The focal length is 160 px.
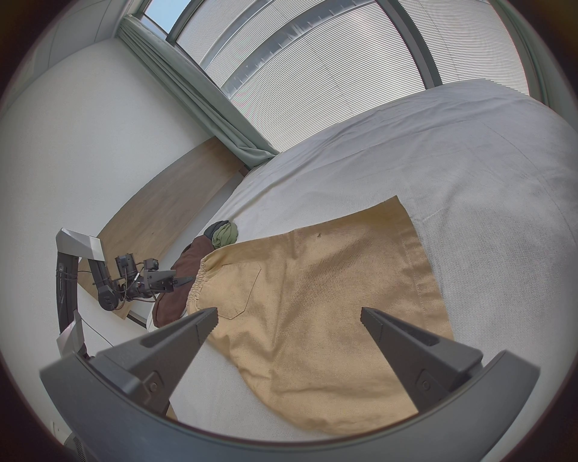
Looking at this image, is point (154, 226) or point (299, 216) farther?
point (154, 226)

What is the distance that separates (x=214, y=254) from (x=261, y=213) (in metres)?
0.21

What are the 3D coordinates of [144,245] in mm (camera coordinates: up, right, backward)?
(-80, -830, -701)

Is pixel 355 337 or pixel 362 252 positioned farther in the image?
pixel 362 252

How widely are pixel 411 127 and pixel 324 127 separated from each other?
33.90 inches

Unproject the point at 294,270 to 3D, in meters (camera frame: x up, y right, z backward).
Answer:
(-0.061, 0.010, -0.239)

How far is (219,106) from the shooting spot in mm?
946

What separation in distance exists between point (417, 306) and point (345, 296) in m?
0.08

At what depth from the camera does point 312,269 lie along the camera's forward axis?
0.22 metres

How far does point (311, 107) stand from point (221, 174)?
87.1cm

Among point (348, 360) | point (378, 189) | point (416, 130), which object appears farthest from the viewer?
point (416, 130)

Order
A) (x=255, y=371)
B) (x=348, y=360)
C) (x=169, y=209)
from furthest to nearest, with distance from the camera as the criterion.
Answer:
1. (x=169, y=209)
2. (x=255, y=371)
3. (x=348, y=360)

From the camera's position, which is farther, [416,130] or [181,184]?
[181,184]

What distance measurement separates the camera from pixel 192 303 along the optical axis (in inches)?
12.09

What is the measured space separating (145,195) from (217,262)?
0.85 m

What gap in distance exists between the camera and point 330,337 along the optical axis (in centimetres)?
15.3

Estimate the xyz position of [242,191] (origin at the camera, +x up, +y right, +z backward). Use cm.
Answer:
(25.3, -28.9, -95.0)

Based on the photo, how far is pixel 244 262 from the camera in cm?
33.3

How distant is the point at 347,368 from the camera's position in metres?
0.12

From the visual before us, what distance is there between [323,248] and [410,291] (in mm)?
131

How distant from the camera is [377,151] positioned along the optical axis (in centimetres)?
34.6

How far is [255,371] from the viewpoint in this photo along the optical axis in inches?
5.89

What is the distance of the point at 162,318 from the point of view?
0.40m
